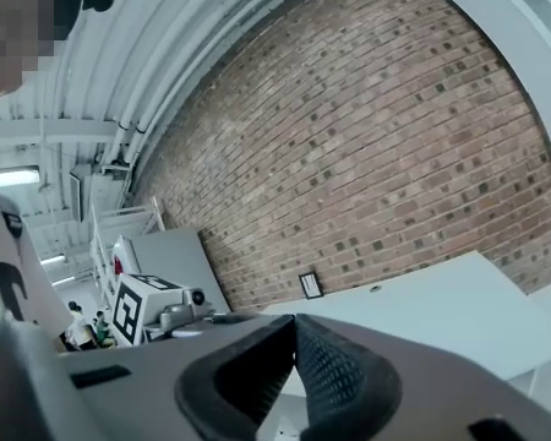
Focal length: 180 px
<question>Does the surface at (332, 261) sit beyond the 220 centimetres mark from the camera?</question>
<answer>No.</answer>
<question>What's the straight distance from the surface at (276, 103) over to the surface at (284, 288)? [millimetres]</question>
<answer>1111</answer>
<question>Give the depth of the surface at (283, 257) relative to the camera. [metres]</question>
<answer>1.094</answer>
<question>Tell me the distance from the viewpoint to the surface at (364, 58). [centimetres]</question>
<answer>67.0</answer>
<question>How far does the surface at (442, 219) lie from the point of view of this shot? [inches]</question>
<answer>23.9</answer>
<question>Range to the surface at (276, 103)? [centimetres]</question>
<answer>96.8</answer>
